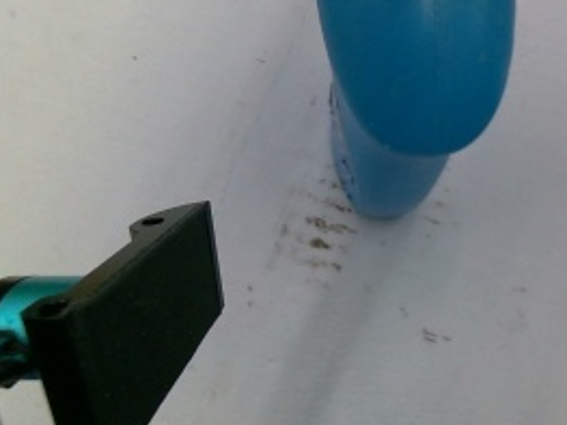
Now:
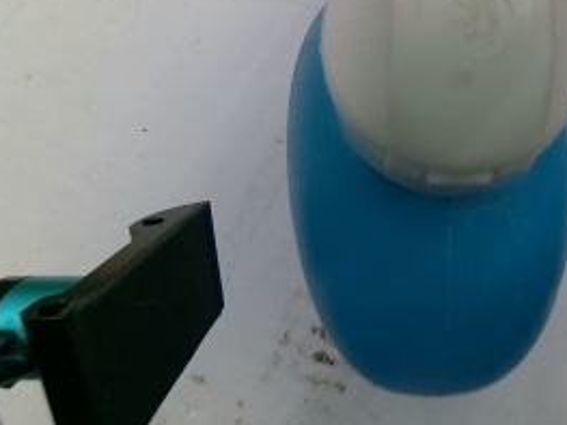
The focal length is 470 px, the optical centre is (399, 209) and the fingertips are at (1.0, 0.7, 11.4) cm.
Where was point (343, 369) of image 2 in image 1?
[338, 251]
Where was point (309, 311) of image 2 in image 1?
[303, 205]
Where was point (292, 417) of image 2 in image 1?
[296, 295]
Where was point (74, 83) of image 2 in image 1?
[59, 17]
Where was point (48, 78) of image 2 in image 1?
[33, 13]
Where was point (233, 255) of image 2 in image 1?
[231, 163]
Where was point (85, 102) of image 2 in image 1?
[71, 34]
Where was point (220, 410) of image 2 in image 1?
[233, 295]
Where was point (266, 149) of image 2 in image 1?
[251, 69]
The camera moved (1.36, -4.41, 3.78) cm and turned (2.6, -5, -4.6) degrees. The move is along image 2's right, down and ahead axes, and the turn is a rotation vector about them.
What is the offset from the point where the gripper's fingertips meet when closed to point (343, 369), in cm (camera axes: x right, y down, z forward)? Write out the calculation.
Match in image 1: (338, 251)
Lens distortion: small
Corrected for the turn = (338, 251) rotated by (-2.6, 5, 4.6) degrees = (375, 269)
Parallax in y = 269 - 369 = -100 px
Pixels from centre = 269 - 209 = 60 px
Depth = (focal length · move down - pixels from centre · move ahead) / parallax = (470 · (-4.41) - 60 · 3.78) / (-100) = (-2072.7 - 226.8) / (-100) = -2299.5 / (-100) = 23.0 cm
Right of the camera = (x - centre x) · depth / focal length = (343 - 399) · 23.0 / 470 = -2.7 cm
Down from the camera = (y - centre y) · depth / focal length = (369 - 209) · 23.0 / 470 = 7.8 cm
From the fingertips = (right, down, depth) - fingertips = (-2.7, 7.8, 23.0) - (1.0, 0.7, 11.4) = (-3.7, 7.1, 11.6) cm
Between the fingers? no
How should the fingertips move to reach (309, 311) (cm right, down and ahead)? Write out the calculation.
Match in image 1: (303, 205)
Lens distortion: small
Corrected for the turn = (303, 205) rotated by (-2.6, 5, 4.6) degrees = (345, 220)
Parallax in y = 220 - 311 = -91 px
Pixels from centre = 220 - 209 = 11 px
Depth = (focal length · move down - pixels from centre · move ahead) / parallax = (470 · (-4.41) - 11 · 3.78) / (-91) = (-2072.7 - 41.58) / (-91) = -2114.28 / (-91) = 23.2 cm
Right of the camera = (x - centre x) · depth / focal length = (309 - 399) · 23.2 / 470 = -4.4 cm
Down from the camera = (y - centre y) · depth / focal length = (311 - 209) · 23.2 / 470 = 5.0 cm
From the fingertips = (right, down, depth) - fingertips = (-4.4, 5.0, 23.2) - (1.0, 0.7, 11.4) = (-5.4, 4.3, 11.8) cm
Between the fingers? no
